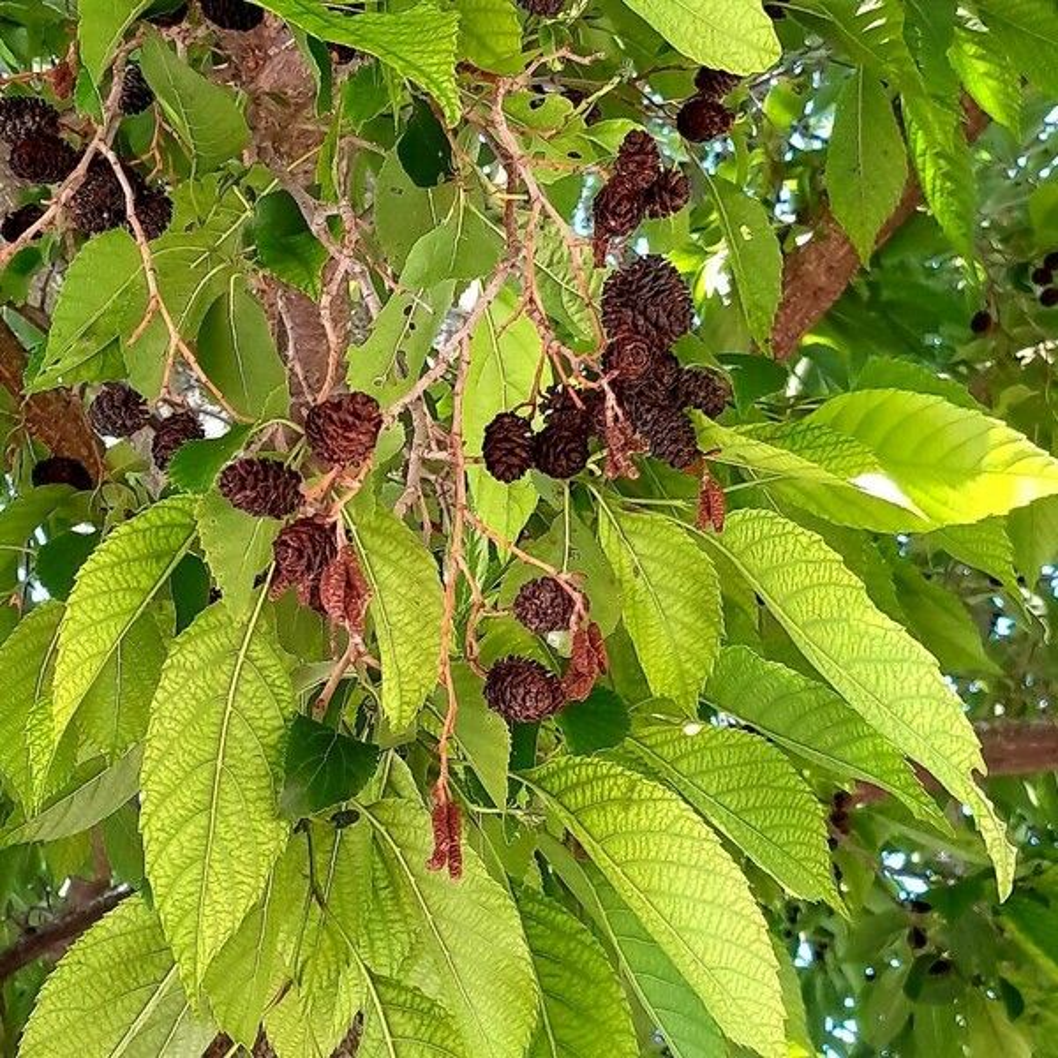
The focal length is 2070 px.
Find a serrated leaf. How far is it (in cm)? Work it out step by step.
Pixel: (864, 656)
Opposite edges: (741, 512), (1013, 871)
Span in pixels = √((1013 − 741)² + (871 − 512)²) = 450 px
Real span ≈ 10.4 cm
Depth = focal length × real span ÷ span in pixels = 2070 × 10.4 ÷ 450 = 47.8 cm
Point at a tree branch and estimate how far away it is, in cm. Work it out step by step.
Pixel: (838, 260)
Opposite edges: (771, 346), (981, 110)
Span in pixels = √((981 − 771)² + (346 − 110)²) = 316 px
Real span ≈ 14.5 cm
Depth = focal length × real span ÷ span in pixels = 2070 × 14.5 ÷ 316 = 95.0 cm
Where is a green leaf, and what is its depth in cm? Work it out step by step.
Pixel: (216, 782)
Opposite edges: (194, 986), (223, 605)
Span in pixels = √((223 − 194)² + (986 − 605)²) = 382 px
Real span ≈ 8.9 cm
Depth = focal length × real span ÷ span in pixels = 2070 × 8.9 ÷ 382 = 48.2 cm
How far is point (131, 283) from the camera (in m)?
0.543
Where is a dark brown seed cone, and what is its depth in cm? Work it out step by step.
Pixel: (648, 302)
Opposite edges: (605, 283), (690, 323)
Span in pixels = √((690 − 605)² + (323 − 283)²) = 94 px
Real span ≈ 2.3 cm
Depth = focal length × real span ÷ span in pixels = 2070 × 2.3 ÷ 94 = 50.6 cm
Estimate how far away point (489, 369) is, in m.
0.571
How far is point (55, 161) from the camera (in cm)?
58.8
